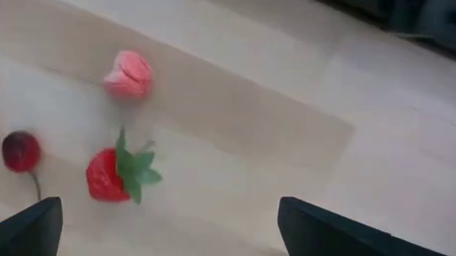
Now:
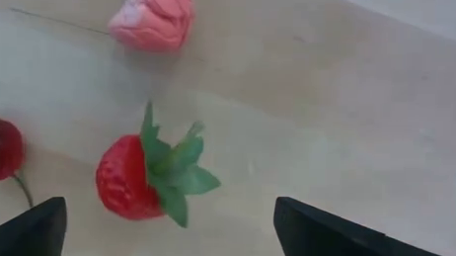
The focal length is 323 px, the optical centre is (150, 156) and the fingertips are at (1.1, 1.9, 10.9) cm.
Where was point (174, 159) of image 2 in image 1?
[134, 162]
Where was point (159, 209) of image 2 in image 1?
[126, 193]
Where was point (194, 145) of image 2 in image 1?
[148, 155]
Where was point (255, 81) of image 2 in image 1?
[189, 120]
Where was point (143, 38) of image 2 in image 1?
[121, 90]
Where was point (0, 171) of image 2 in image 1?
[24, 166]
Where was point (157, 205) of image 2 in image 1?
[124, 190]
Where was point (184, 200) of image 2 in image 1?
[140, 187]
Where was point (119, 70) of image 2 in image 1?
[106, 108]
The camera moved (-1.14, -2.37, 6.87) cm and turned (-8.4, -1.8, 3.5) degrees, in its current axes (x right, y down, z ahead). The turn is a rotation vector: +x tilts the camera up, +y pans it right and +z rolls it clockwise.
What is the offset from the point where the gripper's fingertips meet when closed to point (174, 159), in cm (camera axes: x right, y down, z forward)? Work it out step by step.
In image 1: (134, 162)
Lens distortion: small
With the camera's turn undone = (134, 162) rotated by (8.4, 1.8, -3.5) degrees = (143, 115)
Parallax in y = 115 - 159 = -44 px
Pixels from centre = 115 - 156 = -41 px
Depth = (focal length · move down - pixels from centre · move ahead) / parallax = (323 · (-2.37) - (-41) · 6.87) / (-44) = (-765.51 - (-281.67)) / (-44) = -483.84 / (-44) = 11.0 cm
Right of the camera = (x - centre x) · depth / focal length = (174 - 150) · 11.0 / 323 = 0.8 cm
Down from the camera = (y - centre y) · depth / focal length = (159 - 156) · 11.0 / 323 = 0.1 cm
From the fingertips = (right, down, depth) - fingertips = (0.8, 0.1, 11.0) - (1.1, 1.9, 10.9) = (-0.3, -1.8, 0.1) cm
If I closed now, would that point be between the fingertips? maybe
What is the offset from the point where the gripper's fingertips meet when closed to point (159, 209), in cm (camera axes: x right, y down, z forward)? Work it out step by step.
In image 1: (126, 193)
Lens distortion: small
With the camera's turn undone = (126, 193) rotated by (8.4, 1.8, -3.5) degrees = (137, 147)
Parallax in y = 147 - 209 = -62 px
Pixels from centre = 147 - 156 = -9 px
Depth = (focal length · move down - pixels from centre · move ahead) / parallax = (323 · (-2.37) - (-9) · 6.87) / (-62) = (-765.51 - (-61.83)) / (-62) = -703.68 / (-62) = 11.3 cm
Right of the camera = (x - centre x) · depth / focal length = (159 - 150) · 11.3 / 323 = 0.3 cm
Down from the camera = (y - centre y) · depth / focal length = (209 - 156) · 11.3 / 323 = 1.9 cm
From the fingertips = (right, down, depth) - fingertips = (0.3, 1.9, 11.3) - (1.1, 1.9, 10.9) = (-0.8, 0.0, 0.4) cm
If I closed now, would that point be between the fingertips? yes
